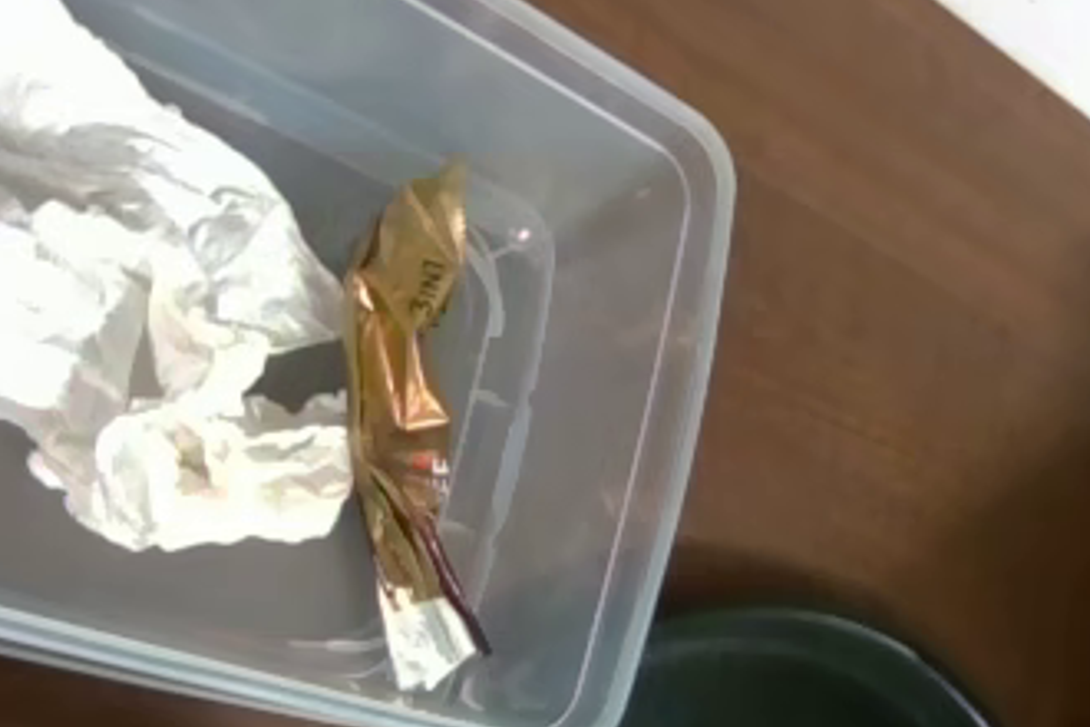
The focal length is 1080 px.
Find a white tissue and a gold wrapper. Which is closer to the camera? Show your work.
White tissue: pixel (21, 223), depth ~ 26.3 cm
Gold wrapper: pixel (411, 262), depth ~ 32.9 cm
Comparison: 26.3 < 32.9
Closer to the camera: white tissue
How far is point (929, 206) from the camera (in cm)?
51.8
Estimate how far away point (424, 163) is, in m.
0.36
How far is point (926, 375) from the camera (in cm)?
50.2
